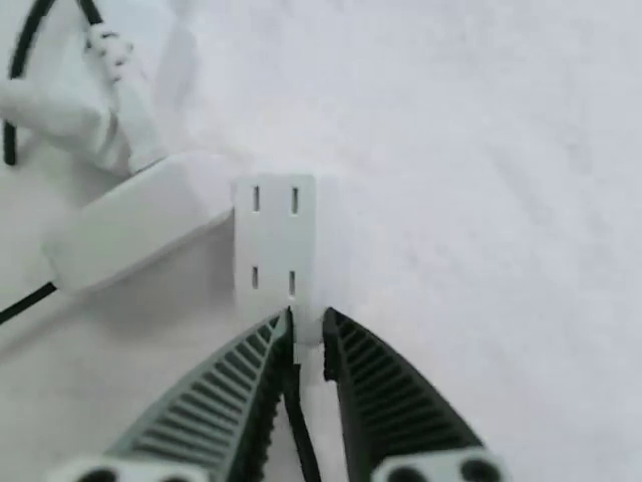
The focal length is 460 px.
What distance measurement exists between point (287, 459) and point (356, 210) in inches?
3.00

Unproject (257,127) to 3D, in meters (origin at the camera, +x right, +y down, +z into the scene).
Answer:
(-0.015, -0.031, 0.131)

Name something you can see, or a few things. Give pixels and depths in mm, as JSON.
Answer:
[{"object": "white outlet socket", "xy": [273, 236], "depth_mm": 126}]

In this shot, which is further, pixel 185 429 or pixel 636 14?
pixel 636 14

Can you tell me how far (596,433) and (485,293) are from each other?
0.173 ft

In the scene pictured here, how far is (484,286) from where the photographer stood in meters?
0.131

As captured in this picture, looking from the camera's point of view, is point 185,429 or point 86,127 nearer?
point 185,429

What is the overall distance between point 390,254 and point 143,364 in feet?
0.268

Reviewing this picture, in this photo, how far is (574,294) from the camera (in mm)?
129

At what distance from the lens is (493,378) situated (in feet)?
0.436

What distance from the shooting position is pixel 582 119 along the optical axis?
125 millimetres

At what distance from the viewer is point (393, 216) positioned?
130mm

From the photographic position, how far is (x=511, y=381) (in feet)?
0.435

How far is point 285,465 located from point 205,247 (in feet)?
0.225

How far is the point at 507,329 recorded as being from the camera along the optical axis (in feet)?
0.431

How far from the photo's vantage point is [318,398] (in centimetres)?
13.5

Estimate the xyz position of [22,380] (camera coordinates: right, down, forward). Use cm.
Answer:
(-9.0, 4.5, 14.3)
